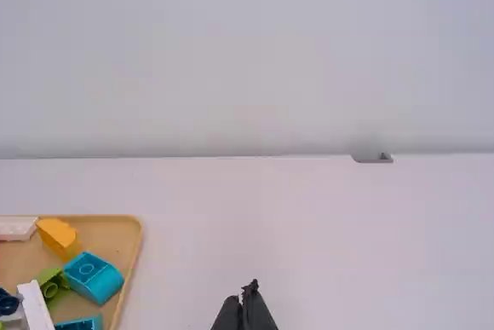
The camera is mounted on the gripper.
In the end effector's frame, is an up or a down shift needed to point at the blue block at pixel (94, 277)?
down
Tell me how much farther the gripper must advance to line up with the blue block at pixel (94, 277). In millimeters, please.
around 172 mm
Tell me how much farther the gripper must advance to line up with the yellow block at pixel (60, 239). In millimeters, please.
around 212 mm
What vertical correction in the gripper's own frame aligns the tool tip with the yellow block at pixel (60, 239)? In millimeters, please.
down: 122 mm
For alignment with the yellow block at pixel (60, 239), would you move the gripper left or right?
left
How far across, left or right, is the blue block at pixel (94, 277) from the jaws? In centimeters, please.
left: 13.8 cm
